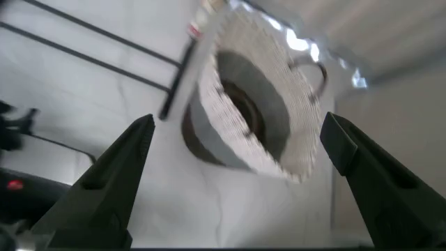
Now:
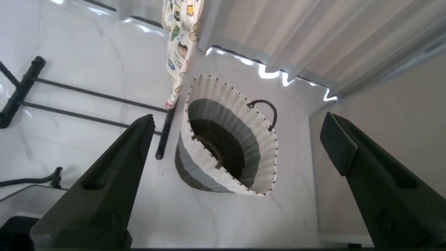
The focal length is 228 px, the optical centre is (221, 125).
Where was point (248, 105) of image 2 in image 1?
[289, 66]
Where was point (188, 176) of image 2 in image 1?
[197, 145]
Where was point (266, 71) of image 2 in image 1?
[296, 37]
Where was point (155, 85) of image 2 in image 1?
[166, 31]
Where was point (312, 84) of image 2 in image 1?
[342, 62]
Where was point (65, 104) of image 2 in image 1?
[51, 33]
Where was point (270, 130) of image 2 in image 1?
[312, 99]
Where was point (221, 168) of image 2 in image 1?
[252, 137]
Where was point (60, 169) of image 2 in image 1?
[36, 111]
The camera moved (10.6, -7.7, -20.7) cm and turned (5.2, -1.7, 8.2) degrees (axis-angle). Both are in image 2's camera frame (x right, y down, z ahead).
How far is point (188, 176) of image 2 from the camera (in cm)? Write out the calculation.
In image 1: (197, 145)
Lens distortion: small
With the camera's turn undone = (197, 145) rotated by (-5.2, 1.7, -8.2) degrees = (208, 169)
Parallax in x = 208 - 188 = 20 px
Pixels from centre = 208 - 221 = -13 px
Depth = (focal length · move right - pixels from centre · move ahead) / parallax = (228 · 10.6 - (-13) · (-20.7)) / 20 = (2416.8 - 269.1) / 20 = 2147.7 / 20 = 107.4 cm
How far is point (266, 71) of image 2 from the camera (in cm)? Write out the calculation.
In image 1: (296, 37)
Lens distortion: small
With the camera's turn undone = (296, 37) rotated by (-5.2, 1.7, -8.2) degrees = (289, 49)
Parallax in x = 289 - 266 = 23 px
Pixels from centre = 289 - 221 = 68 px
Depth = (focal length · move right - pixels from centre · move ahead) / parallax = (228 · 10.6 - 68 · (-20.7)) / 23 = (2416.8 - (-1407.6)) / 23 = 3824.4 / 23 = 166.3 cm
